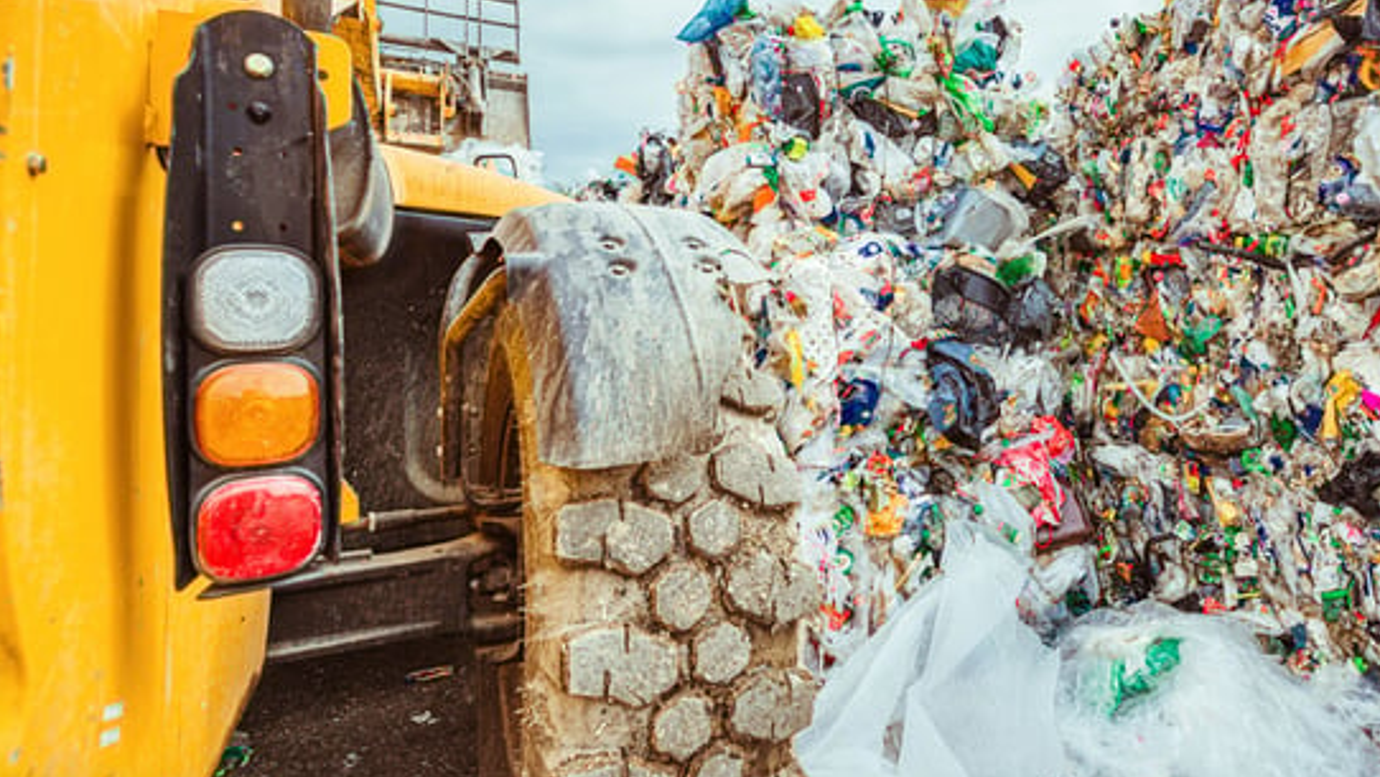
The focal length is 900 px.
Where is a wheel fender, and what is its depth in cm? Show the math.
Position in the image: (622, 327)
Opposite edges: (597, 205), (650, 459)
Size in pixels = sqrt((650 - 597)**2 + (459 - 205)**2) = 259 px
True size ~ 32.1 cm
Depth = focal length * true size / size in pixels = 900 * 32.1 / 259 = 111.5 cm
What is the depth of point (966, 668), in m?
1.941
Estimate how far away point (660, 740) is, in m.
1.081
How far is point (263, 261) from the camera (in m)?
0.875
